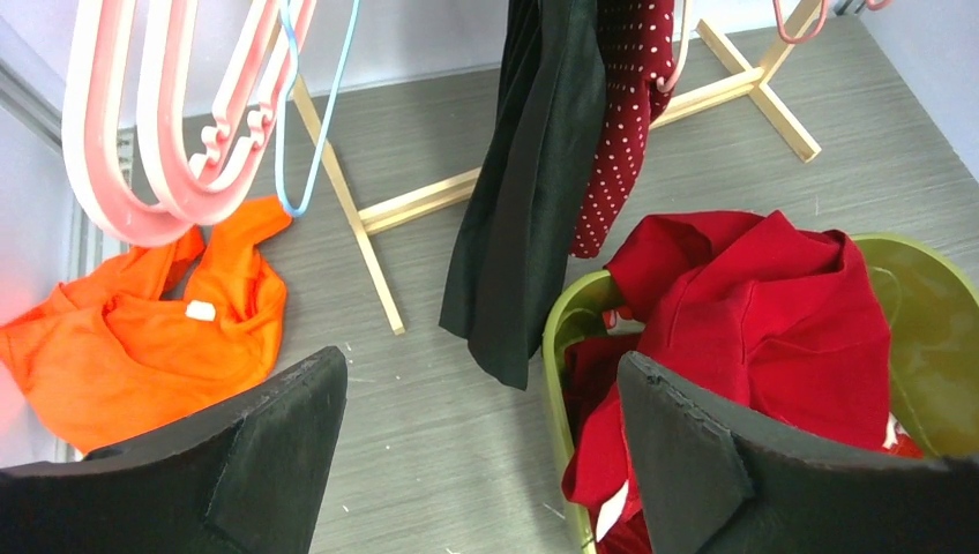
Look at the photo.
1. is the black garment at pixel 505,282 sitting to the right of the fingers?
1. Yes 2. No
1
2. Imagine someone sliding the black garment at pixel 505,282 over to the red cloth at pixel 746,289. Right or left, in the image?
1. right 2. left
1
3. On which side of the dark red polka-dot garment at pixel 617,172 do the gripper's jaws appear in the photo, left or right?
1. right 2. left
2
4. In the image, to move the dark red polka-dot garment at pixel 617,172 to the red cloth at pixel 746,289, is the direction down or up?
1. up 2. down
2
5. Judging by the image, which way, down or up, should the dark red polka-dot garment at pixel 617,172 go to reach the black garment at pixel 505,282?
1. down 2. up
1
